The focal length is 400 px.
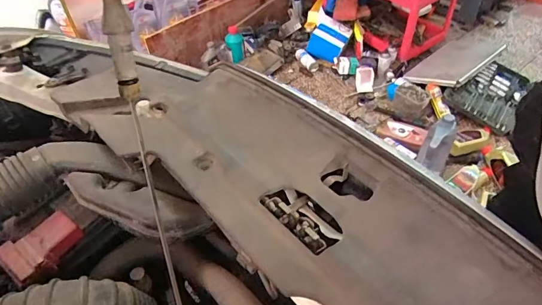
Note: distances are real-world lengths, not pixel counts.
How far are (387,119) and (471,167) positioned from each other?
17.18 inches

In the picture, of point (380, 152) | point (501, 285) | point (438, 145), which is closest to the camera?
point (501, 285)

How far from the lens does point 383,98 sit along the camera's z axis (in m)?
2.016

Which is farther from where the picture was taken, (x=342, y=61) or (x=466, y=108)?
(x=342, y=61)

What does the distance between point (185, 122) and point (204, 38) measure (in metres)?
1.578

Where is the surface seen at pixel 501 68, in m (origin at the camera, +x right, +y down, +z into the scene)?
(1.163, -0.425, 2.012)

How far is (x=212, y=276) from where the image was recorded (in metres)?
0.573

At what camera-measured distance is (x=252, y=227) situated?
536mm

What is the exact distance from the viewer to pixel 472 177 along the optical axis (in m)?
1.572

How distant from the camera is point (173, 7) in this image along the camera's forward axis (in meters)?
1.919

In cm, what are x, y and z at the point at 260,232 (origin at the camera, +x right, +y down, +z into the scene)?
(-1.4, 10.7, 53.2)

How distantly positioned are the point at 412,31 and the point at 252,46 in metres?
0.853

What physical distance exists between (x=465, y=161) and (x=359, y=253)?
4.442 feet

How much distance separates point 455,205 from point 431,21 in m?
2.243

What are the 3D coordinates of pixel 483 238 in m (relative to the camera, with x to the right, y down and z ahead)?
(0.271, 0.110, 0.507)

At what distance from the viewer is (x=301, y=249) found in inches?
20.38

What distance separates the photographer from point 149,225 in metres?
0.587

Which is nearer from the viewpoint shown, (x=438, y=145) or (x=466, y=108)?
(x=438, y=145)

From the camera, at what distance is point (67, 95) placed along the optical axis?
2.428 ft

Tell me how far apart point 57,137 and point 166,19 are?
1.201 metres

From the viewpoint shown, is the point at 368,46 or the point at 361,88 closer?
the point at 361,88

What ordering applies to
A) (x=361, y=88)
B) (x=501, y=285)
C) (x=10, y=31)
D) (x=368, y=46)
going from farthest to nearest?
(x=368, y=46), (x=361, y=88), (x=10, y=31), (x=501, y=285)

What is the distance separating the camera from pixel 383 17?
244.9 centimetres
